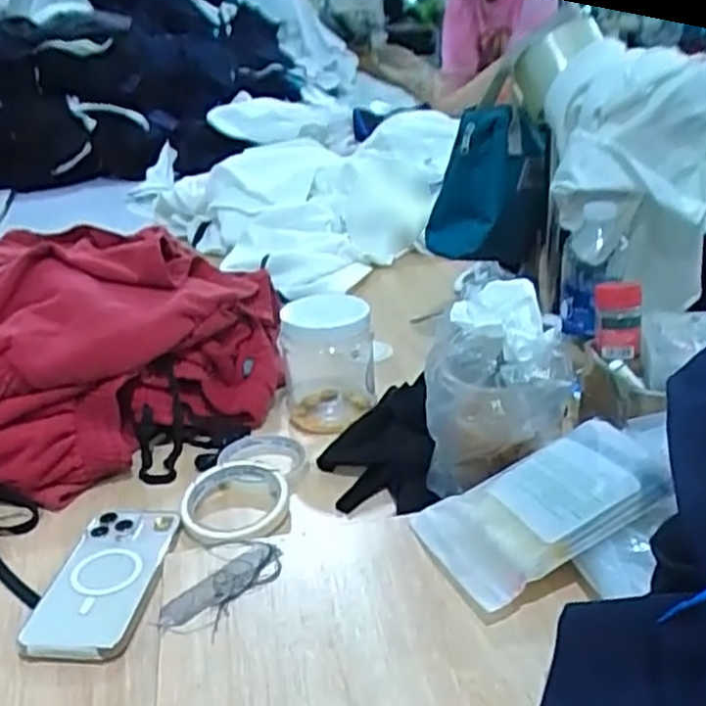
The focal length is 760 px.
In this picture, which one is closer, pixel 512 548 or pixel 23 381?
pixel 512 548

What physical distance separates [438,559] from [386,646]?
79 millimetres

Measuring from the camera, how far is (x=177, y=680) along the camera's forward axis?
0.458m

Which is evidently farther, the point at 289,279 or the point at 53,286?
the point at 289,279

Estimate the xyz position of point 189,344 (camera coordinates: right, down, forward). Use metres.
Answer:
(-0.171, -0.009, 0.797)

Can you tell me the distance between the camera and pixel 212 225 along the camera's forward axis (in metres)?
1.341

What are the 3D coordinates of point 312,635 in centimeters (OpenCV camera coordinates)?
(-2.6, 18.2, 48.2)

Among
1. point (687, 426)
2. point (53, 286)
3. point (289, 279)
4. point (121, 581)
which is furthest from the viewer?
point (289, 279)

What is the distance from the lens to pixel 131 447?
0.747 meters

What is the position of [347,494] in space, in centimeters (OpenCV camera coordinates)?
(-0.5, 13.0, 68.7)

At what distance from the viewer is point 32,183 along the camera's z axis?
178.2 centimetres

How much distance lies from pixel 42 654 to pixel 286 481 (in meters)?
0.245

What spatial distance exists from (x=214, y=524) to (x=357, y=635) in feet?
0.702

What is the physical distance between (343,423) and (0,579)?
0.349 meters

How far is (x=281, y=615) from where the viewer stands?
50.1 centimetres

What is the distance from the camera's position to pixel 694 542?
0.404 m

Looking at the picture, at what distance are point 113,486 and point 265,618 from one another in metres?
0.285

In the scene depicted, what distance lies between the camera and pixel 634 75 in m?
0.748

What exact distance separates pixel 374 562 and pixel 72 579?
24.0 centimetres

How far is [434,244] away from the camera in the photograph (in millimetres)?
900

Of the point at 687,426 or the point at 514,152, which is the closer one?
the point at 687,426

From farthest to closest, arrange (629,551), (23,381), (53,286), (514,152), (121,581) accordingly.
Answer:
(514,152), (53,286), (23,381), (121,581), (629,551)

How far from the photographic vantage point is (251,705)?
1.436 ft
